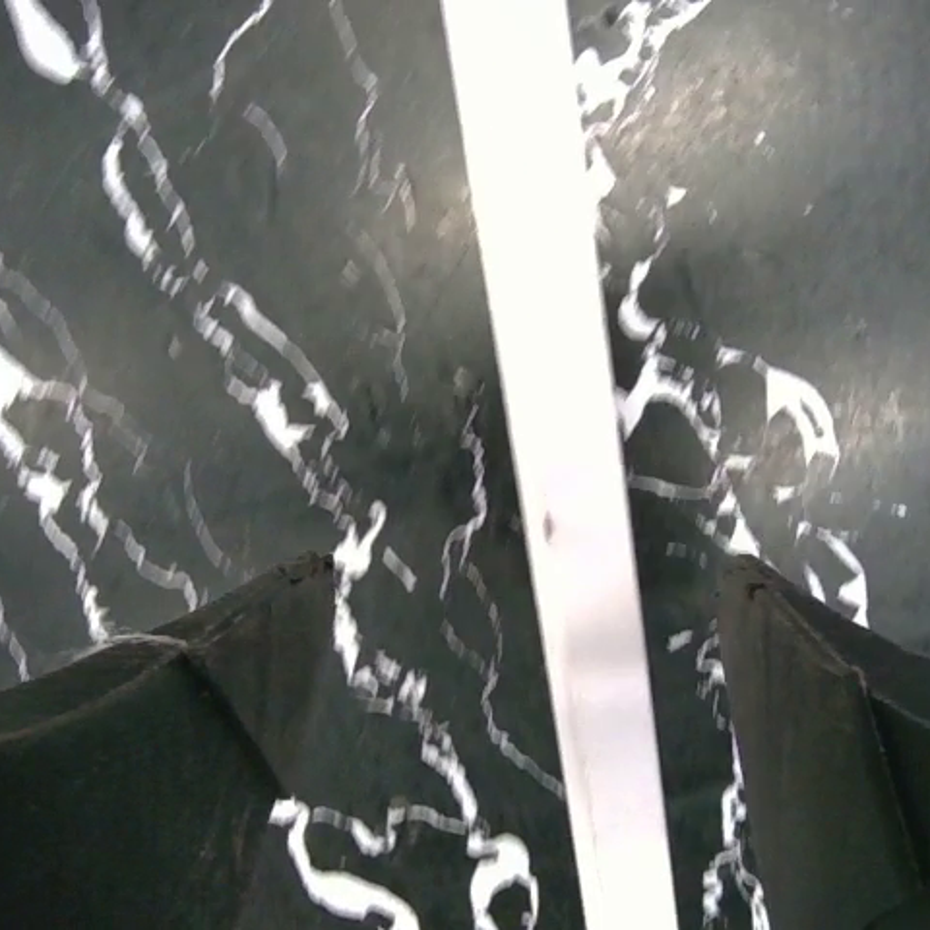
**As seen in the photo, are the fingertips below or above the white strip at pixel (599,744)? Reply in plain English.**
In the photo, the fingertips are above the white strip at pixel (599,744).

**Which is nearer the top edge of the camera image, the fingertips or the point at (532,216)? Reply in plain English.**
The point at (532,216) is nearer the top of the camera image than the fingertips.

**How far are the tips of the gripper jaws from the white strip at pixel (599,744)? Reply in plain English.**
Around 96 mm, I'd say.

